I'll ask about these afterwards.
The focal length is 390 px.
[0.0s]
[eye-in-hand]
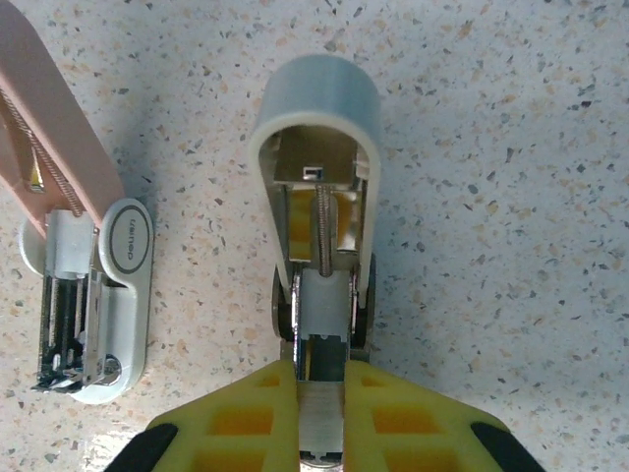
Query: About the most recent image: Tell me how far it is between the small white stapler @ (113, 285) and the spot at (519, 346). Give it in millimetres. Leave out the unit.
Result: 129
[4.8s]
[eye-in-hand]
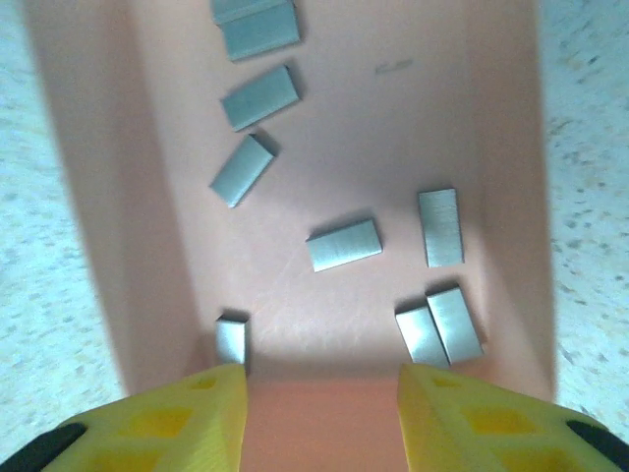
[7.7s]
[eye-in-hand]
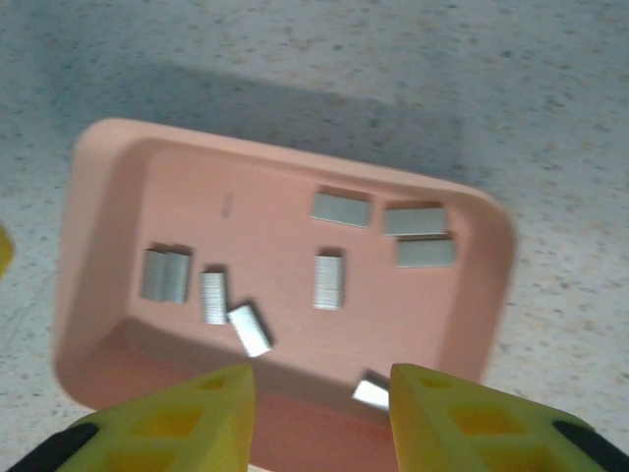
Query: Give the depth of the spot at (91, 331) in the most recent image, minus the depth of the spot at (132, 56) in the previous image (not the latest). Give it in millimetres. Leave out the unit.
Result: 49
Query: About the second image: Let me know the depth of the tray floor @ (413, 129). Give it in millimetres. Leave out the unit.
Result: 132
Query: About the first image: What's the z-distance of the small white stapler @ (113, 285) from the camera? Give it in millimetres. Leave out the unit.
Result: 121
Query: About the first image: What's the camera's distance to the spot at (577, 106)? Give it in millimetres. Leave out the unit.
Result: 119
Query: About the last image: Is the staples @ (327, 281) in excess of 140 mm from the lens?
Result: Yes
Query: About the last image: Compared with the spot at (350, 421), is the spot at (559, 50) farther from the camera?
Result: No
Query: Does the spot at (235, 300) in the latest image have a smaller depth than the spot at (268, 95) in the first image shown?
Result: No
